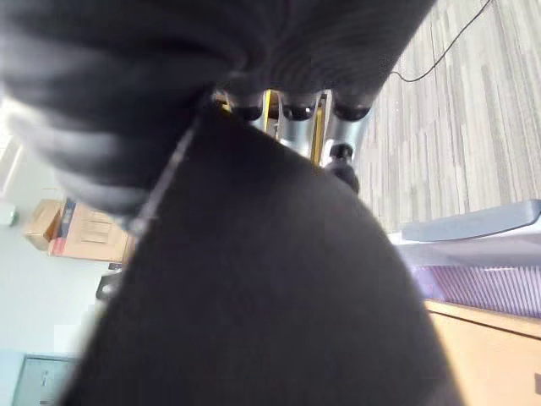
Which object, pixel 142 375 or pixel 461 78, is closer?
pixel 142 375

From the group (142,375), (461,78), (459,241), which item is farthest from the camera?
(461,78)

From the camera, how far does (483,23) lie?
0.905 meters

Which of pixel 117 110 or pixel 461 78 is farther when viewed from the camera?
pixel 461 78

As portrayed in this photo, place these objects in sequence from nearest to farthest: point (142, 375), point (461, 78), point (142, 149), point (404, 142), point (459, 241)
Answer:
point (142, 375)
point (142, 149)
point (459, 241)
point (461, 78)
point (404, 142)

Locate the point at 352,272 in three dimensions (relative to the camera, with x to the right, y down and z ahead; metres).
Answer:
(0.021, 0.012, 0.059)

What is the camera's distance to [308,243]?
60 millimetres

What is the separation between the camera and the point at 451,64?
1.023 m

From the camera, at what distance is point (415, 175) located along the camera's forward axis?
3.681 feet

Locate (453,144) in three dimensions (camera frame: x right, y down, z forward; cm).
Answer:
(69.4, -25.9, 95.7)

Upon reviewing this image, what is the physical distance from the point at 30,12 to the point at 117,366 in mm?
58

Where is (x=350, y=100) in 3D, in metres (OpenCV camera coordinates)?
(0.036, -0.046, 0.105)

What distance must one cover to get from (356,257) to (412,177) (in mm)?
1260

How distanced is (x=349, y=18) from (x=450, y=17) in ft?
4.747

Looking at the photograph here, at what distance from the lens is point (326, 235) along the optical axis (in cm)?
6.3

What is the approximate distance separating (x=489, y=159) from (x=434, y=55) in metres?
0.585

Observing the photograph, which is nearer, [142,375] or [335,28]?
[142,375]

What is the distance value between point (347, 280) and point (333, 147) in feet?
0.282

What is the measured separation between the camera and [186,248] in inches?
1.99

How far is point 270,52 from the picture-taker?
0.074 meters

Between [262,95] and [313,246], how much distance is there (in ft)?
0.258

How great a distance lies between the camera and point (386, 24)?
7.1 cm

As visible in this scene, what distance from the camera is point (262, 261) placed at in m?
0.054
